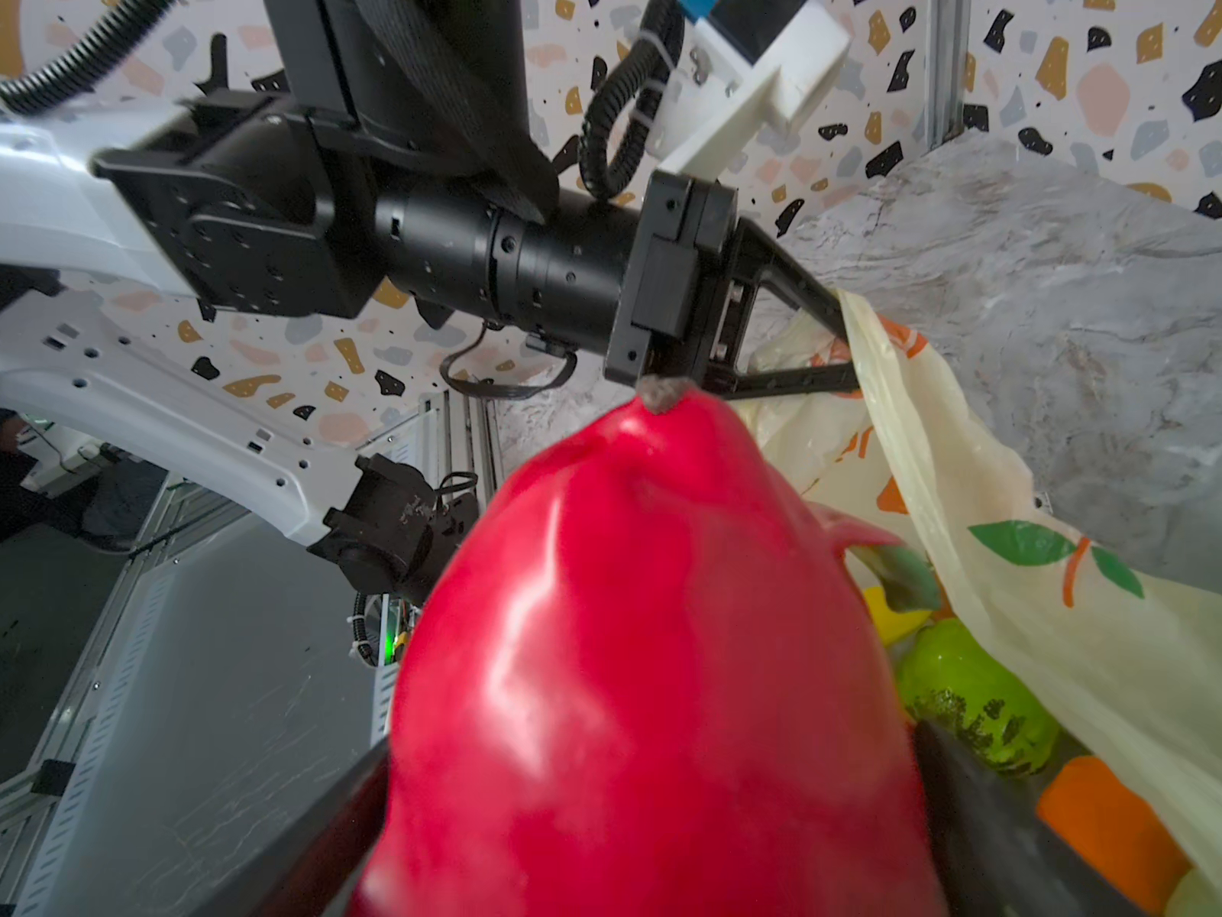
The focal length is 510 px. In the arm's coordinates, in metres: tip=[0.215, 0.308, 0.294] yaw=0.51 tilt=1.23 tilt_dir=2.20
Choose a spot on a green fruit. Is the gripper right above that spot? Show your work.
Green fruit: at (968, 690)
Spot straight below the gripper: (661, 747)
Gap right in the image ≈ 0.093 m
Gap up in the image ≈ 0.062 m
Image right, in the arm's axes = (cos(yaw), sin(yaw)) = (cos(0.51), sin(0.51)) = (0.873, 0.488)
Image up, in the arm's axes = (-sin(yaw), cos(yaw)) = (-0.488, 0.873)
Move = gap right × image right + gap up × image up = 0.093 × (0.873, 0.488) + 0.062 × (-0.488, 0.873) = (0.051, 0.100) m
Target = tip + move = (0.215, 0.308) + (0.051, 0.100) = (0.266, 0.408) m
Length of the move = √(0.051² + 0.100²) = 0.112 m
Lined up (within 0.02 m)? 0.112 ≥ 0.02, so no
